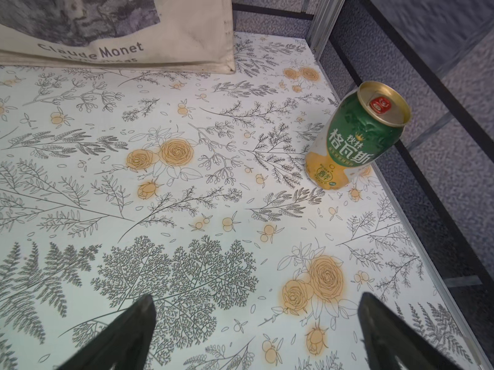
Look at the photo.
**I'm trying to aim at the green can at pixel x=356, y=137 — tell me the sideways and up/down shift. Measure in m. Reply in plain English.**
In the plane perpendicular to the gripper's axis, the tool must move to align with the green can at pixel x=356, y=137 by 0.095 meters to the right and 0.039 meters up.

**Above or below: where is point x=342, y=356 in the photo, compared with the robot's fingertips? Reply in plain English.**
In the photo, point x=342, y=356 is below the robot's fingertips.

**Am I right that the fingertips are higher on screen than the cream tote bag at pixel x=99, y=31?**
No.

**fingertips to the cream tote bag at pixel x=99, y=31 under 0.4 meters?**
Yes.

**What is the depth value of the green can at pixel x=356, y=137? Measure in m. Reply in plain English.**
The green can at pixel x=356, y=137 lies at roughly 0.197 meters from the camera.

